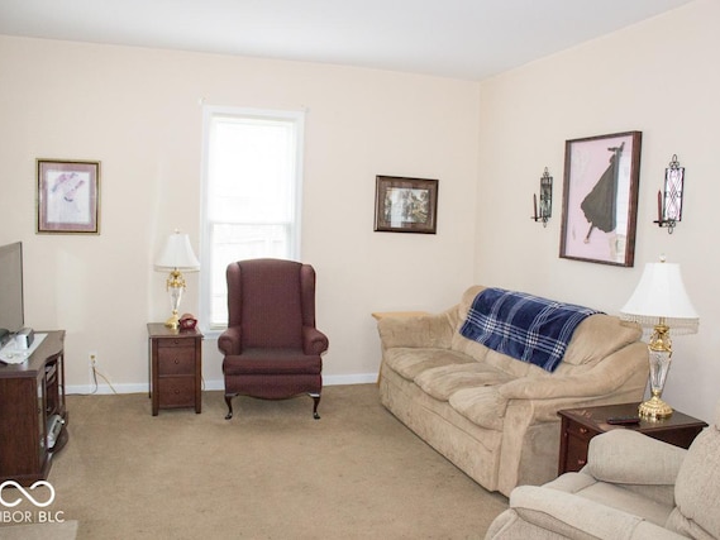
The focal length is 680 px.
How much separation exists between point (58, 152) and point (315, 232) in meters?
2.02

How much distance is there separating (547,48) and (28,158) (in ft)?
12.5

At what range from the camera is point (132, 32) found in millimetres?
4704

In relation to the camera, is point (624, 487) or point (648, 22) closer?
point (624, 487)

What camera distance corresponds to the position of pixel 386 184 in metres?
5.76

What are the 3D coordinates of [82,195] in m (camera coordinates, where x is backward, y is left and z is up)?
(-5.13, 2.07, 0.56)

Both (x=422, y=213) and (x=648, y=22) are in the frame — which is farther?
(x=422, y=213)

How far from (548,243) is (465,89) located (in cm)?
176

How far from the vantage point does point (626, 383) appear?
360cm

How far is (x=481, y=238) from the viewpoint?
595 cm

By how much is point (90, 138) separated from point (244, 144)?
1148mm

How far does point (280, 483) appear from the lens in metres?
3.68

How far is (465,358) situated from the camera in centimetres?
479

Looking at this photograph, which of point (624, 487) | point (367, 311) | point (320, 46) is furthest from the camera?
point (367, 311)

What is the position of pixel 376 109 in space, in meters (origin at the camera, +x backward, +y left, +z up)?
(-5.71, -0.14, 1.35)

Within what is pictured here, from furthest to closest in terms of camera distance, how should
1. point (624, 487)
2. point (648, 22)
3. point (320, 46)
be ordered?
1. point (320, 46)
2. point (648, 22)
3. point (624, 487)

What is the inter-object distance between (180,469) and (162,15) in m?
2.75

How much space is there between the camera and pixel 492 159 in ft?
18.9

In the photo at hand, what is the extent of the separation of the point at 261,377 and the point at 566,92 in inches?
114

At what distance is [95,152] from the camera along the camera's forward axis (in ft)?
16.8

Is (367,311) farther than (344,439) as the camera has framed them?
Yes

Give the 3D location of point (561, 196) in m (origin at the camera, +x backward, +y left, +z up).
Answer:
(-4.80, -1.43, 0.52)

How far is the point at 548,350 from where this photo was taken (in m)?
4.11
